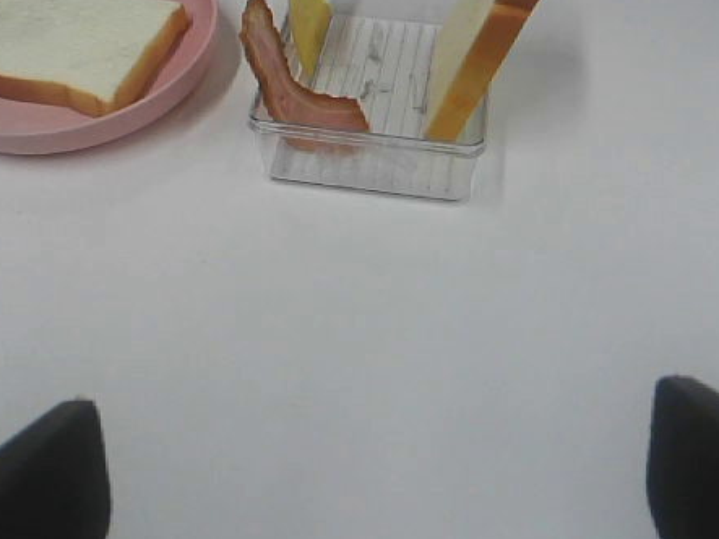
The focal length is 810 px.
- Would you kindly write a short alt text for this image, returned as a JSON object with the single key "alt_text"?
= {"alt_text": "A slice of bread on a pink plate beside a clear container holding bacon, bread and a yellow item on a white surface"}
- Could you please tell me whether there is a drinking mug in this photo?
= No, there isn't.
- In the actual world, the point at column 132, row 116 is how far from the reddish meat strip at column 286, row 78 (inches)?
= 3.8
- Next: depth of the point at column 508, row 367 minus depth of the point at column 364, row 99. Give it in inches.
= -4.8
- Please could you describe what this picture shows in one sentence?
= A white surface holds a pink plate with a slice of bread and a clear container with a strip of bacon, another slice of bread and a yellow item, while two dark gripper fingers show at the lower corners.
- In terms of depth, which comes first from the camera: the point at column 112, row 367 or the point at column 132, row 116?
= point at column 112, row 367
